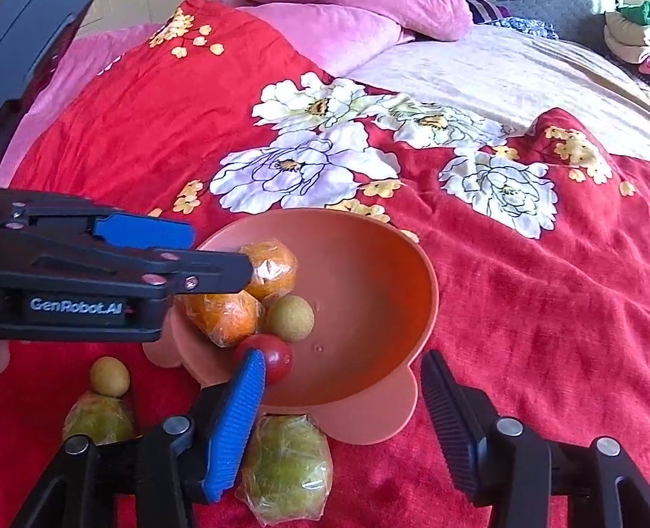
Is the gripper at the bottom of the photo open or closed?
It is open.
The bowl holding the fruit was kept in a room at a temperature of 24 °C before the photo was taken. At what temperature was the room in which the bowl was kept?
24 °C
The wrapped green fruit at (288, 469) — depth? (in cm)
12.3 cm
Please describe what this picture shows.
Black gripper jaws with blue pads are positioned around a reddish-orange bowl containing several round fruits, with more fruits beside it on a red floral blanket spread over a bed.
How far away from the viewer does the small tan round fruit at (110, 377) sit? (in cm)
17.2 cm
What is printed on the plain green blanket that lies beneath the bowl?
The blanket is red rather than plain green, and it is printed with large pale flowers and small yellow ones.
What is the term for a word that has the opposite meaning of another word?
An antonym
